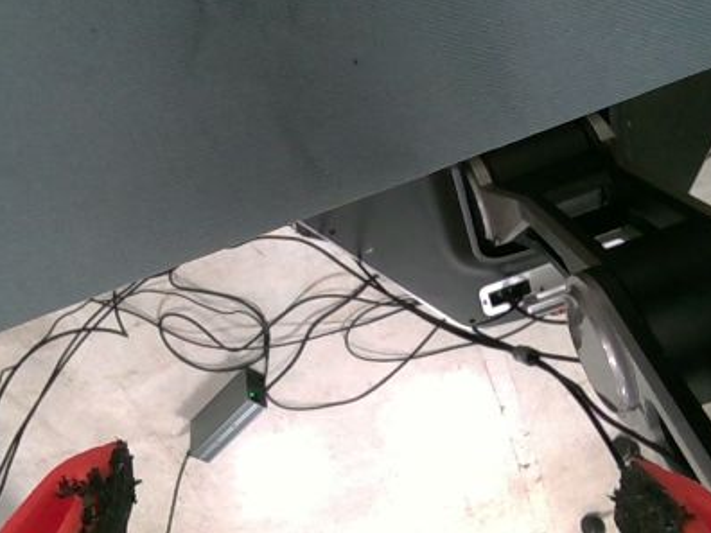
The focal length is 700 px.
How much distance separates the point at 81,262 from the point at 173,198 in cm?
3.7

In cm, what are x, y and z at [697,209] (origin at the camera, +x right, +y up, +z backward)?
(29.0, 4.8, -61.3)

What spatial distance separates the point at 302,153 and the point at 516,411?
153.3 centimetres

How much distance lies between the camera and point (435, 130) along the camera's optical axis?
215 millimetres

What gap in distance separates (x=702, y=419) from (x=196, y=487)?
139.4cm

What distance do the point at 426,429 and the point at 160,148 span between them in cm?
149.9

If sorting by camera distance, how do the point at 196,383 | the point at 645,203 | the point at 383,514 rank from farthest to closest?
the point at 383,514
the point at 196,383
the point at 645,203

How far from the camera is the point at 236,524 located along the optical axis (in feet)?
5.63

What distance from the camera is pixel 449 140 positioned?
0.22 metres

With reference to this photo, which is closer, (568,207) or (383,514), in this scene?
(568,207)

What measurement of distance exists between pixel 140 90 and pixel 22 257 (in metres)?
0.07

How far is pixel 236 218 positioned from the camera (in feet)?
0.72

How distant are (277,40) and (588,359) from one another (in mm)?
459

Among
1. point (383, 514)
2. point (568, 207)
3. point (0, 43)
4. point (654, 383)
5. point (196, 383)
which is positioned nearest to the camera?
point (0, 43)

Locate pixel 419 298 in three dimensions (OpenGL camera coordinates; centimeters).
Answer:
(8.9, -4.7, -99.7)

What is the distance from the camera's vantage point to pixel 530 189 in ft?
2.67

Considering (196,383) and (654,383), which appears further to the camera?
(196,383)

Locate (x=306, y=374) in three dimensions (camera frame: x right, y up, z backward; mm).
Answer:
(-106, -229, -1465)

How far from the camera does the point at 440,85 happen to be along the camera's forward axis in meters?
0.21

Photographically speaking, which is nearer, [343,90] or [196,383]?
[343,90]

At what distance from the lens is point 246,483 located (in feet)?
5.35

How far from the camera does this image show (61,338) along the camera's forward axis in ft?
4.13

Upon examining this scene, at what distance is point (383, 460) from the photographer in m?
1.66
